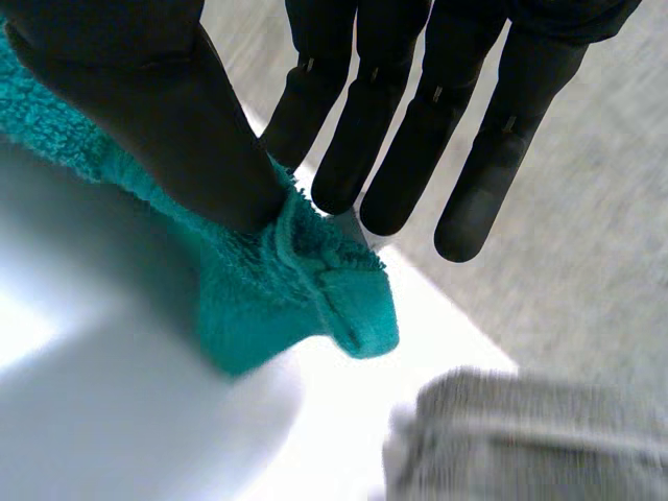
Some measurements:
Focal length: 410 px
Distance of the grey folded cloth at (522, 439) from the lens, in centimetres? about 20.3 cm
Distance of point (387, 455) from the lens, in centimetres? about 23.5 cm
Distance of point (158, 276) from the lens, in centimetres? about 22.3 cm
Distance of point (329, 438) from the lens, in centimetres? about 22.2 cm
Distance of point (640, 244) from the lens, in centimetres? about 49.5 cm
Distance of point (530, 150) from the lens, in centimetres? about 50.3 cm
